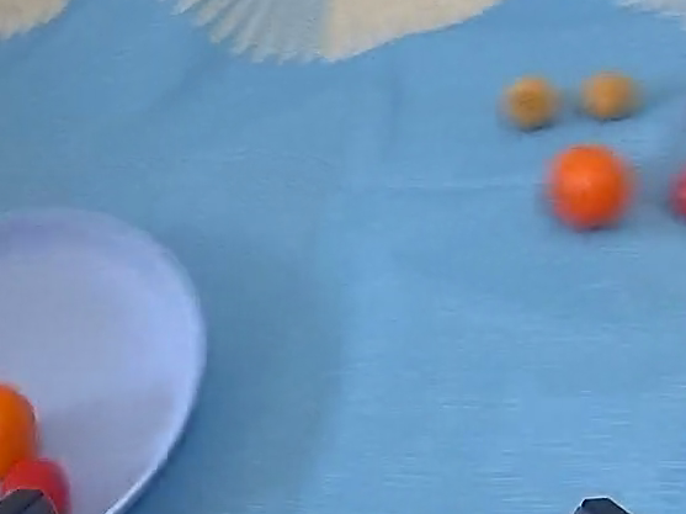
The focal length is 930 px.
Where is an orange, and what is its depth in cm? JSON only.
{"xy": [588, 184], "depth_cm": 39.0}
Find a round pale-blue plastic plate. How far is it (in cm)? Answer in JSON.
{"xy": [68, 306], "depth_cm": 40.7}
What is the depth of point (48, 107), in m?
0.519
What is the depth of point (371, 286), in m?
0.405
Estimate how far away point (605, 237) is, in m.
0.399
